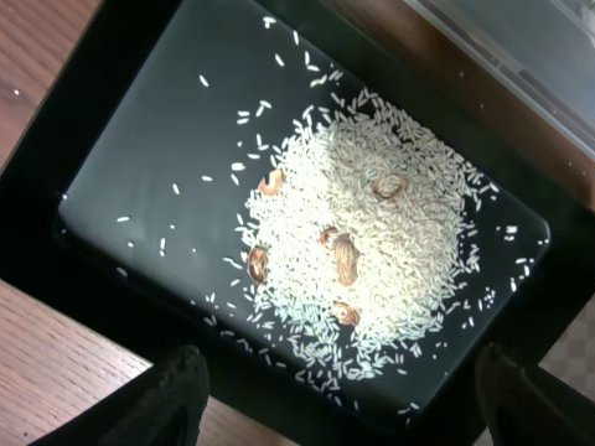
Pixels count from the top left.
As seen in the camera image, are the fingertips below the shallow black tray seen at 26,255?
Yes
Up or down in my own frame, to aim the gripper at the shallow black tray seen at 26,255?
Down
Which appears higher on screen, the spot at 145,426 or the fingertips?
The fingertips
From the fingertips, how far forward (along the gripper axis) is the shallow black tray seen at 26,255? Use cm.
10.1 cm
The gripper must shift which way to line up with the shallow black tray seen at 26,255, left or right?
Left
